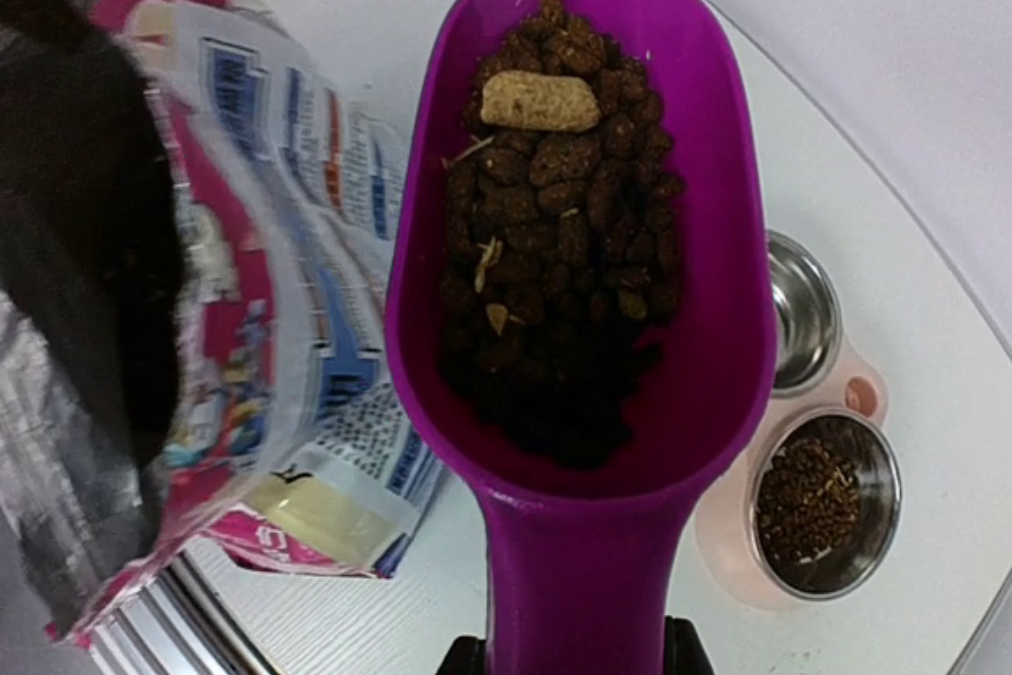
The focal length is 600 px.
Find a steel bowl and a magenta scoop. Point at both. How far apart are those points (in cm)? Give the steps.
Steel bowl: pixel (810, 324), depth ≈ 44.5 cm
Magenta scoop: pixel (584, 544), depth ≈ 7.0 cm
Difference across the image ≈ 20.6 cm
Depth difference = 44.5 − 7.0 = 37.5 cm
Distance = √(difference across the image² + depth difference²) = √(20.6² + 37.5²) = 42.8 cm
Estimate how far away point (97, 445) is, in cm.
10.6
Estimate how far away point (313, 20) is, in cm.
48.3
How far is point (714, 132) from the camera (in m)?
0.106
